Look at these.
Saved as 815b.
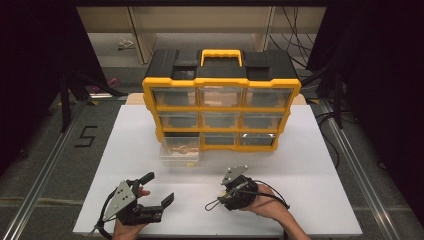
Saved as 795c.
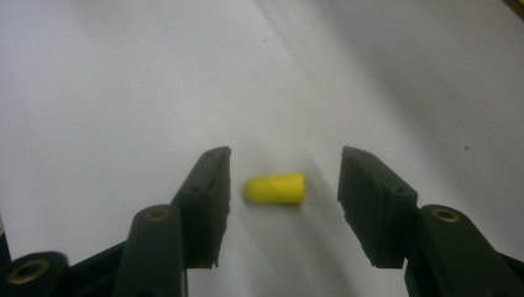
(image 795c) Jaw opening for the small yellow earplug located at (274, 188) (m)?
0.012m

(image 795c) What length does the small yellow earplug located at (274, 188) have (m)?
0.025m

